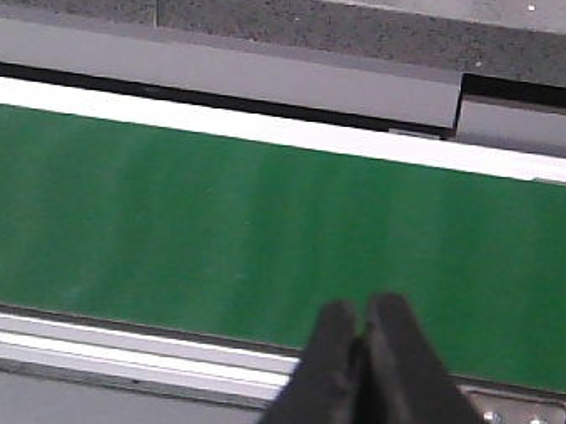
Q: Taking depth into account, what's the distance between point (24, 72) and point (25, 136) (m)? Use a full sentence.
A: A straight line from point (24, 72) to point (25, 136) would be 0.250 m long.
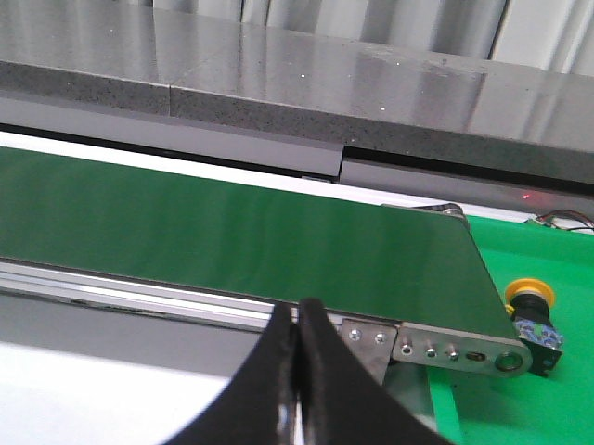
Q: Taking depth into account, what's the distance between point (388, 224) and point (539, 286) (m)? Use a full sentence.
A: A straight line from point (388, 224) to point (539, 286) would be 0.141 m long.
